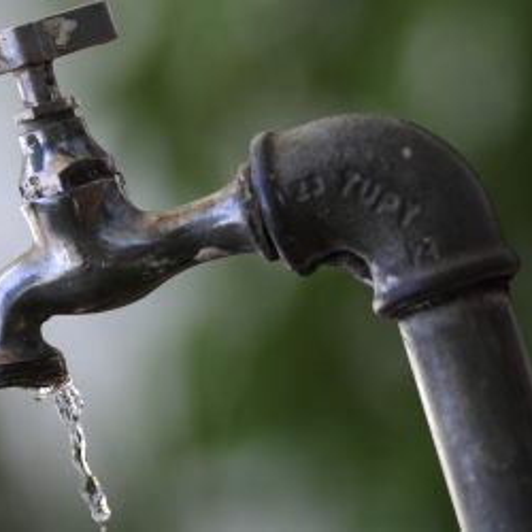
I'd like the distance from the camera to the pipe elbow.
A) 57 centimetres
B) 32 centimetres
A

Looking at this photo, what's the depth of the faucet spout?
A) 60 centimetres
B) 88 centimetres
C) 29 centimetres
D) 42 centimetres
A

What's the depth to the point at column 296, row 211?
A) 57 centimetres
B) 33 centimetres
A

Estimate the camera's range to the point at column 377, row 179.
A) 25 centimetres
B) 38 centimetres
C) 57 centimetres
C

